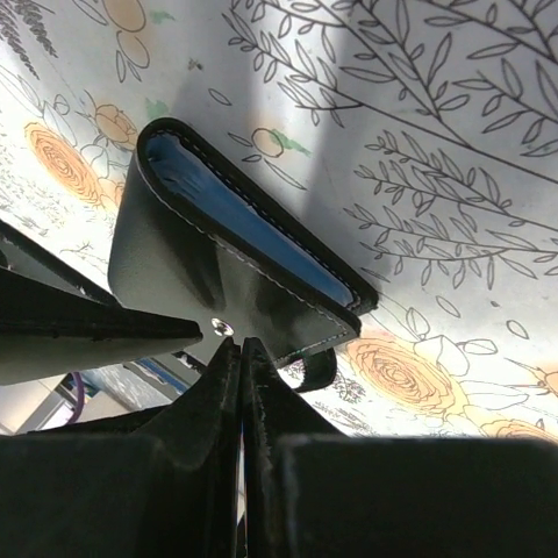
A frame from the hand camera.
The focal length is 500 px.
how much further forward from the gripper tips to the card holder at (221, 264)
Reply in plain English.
Along the tool axis, the card holder at (221, 264) sits beyond the tool tip by 7 mm.

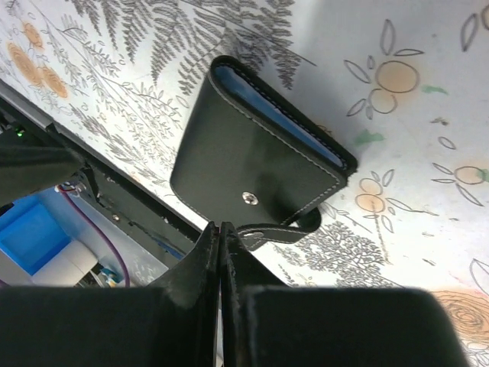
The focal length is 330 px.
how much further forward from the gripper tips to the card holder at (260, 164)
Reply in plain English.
Along the tool axis, the card holder at (260, 164) sits beyond the tool tip by 23 mm.

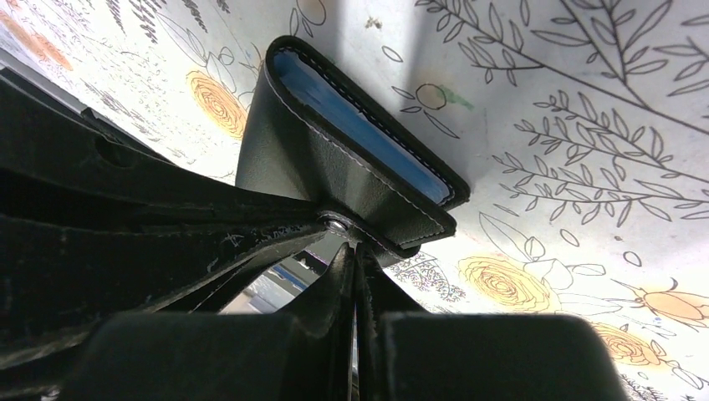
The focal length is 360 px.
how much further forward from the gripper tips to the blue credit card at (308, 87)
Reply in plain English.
Along the tool axis, the blue credit card at (308, 87) sits beyond the tool tip by 15 mm.

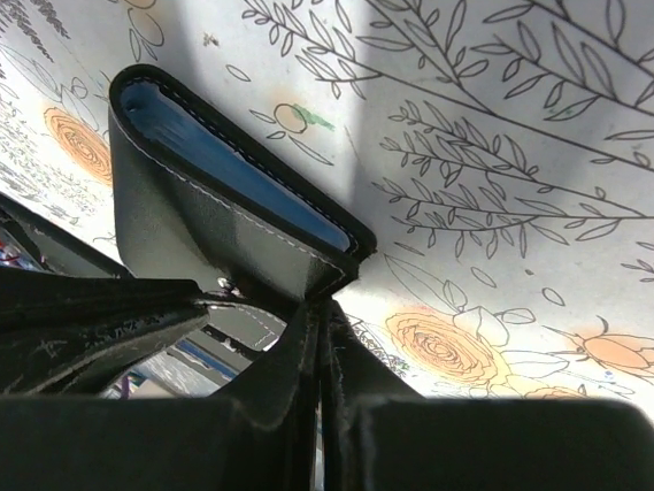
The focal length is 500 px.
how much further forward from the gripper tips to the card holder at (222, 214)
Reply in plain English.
Along the tool axis, the card holder at (222, 214) sits beyond the tool tip by 6 mm.

